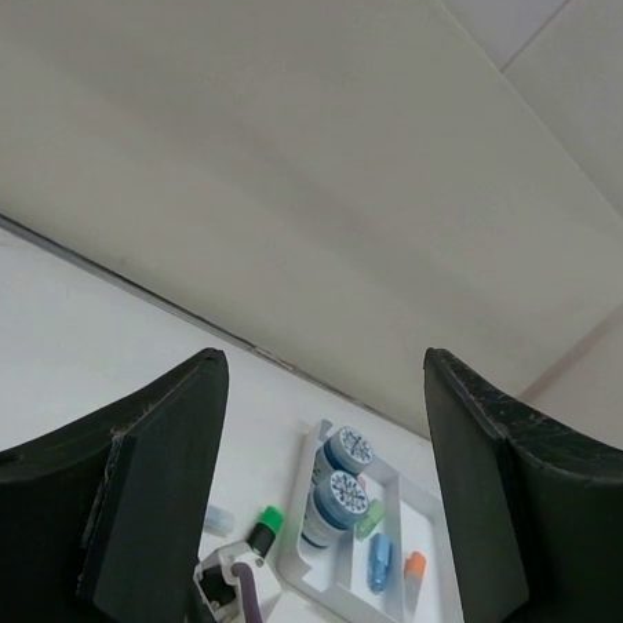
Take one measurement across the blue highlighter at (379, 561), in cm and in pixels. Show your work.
Actual span ≈ 7.7 cm
Edges: (376, 593), (382, 534)
Span in pixels = sqrt((382 - 376)^2 + (593 - 534)^2) = 59 px
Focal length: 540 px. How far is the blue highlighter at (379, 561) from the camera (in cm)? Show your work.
Distance = focal length * actual span / span in pixels = 540 * 7.7 / 59 = 70.5 cm
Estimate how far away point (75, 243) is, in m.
0.738
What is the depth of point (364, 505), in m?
0.645
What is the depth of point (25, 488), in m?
0.055
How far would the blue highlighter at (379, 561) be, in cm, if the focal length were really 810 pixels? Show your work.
Distance = focal length * actual span / span in pixels = 810 * 7.7 / 59 = 105.7 cm
